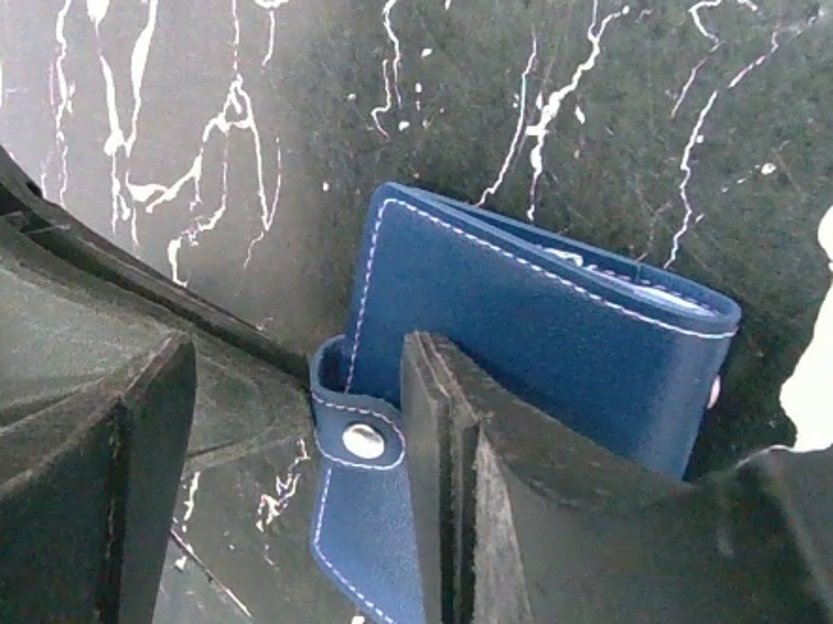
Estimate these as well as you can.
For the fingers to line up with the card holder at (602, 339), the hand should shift 52 millimeters to the right.
